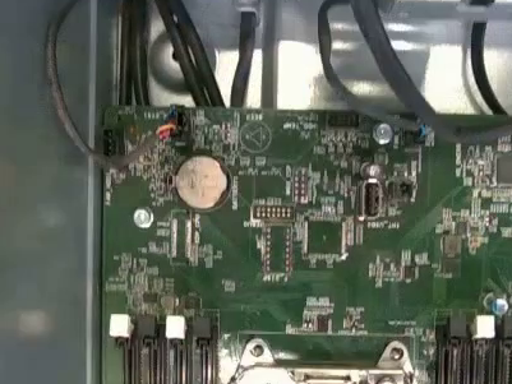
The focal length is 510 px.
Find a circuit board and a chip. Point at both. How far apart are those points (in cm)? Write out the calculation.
Circuit board: pixel (332, 236), depth: about 20.3 cm
Chip: pixel (511, 170), depth: about 20.3 cm
Gap in the image plane: about 7.7 cm
Depth gap = 20.3 - 20.3 = 0.0 cm
Distance = sqrt(gap in the image plane^2 + depth gap^2) = sqrt(7.7^2 + 0.0^2) = 7.7 cm
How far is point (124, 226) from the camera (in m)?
0.201
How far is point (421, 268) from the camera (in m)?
0.203
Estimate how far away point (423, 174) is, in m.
0.202
